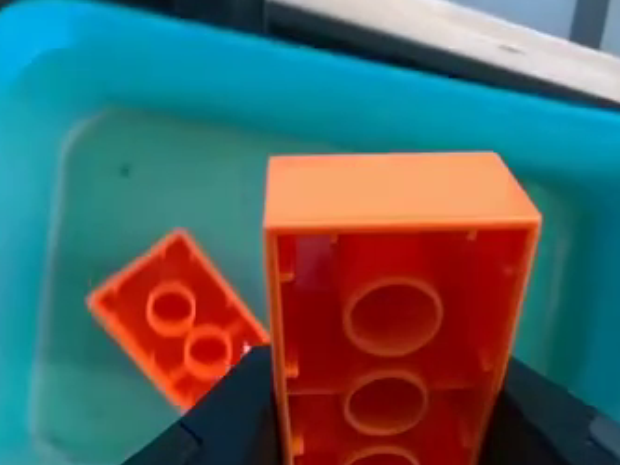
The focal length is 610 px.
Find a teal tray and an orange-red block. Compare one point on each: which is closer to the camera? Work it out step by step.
Teal tray: pixel (127, 108), depth ≈ 18.1 cm
Orange-red block: pixel (401, 233), depth ≈ 7.5 cm
Depths: 7.5 < 18.1
Closer to the camera: orange-red block
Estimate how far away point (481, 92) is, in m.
0.14
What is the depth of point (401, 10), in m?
0.20
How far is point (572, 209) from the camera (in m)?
0.21
